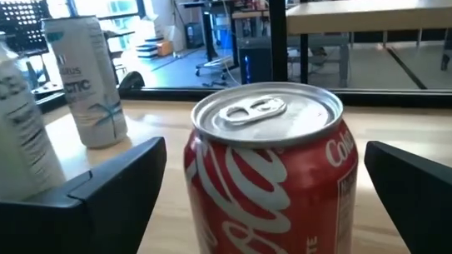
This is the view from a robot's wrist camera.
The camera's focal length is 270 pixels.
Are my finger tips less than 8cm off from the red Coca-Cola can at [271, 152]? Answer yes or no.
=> yes
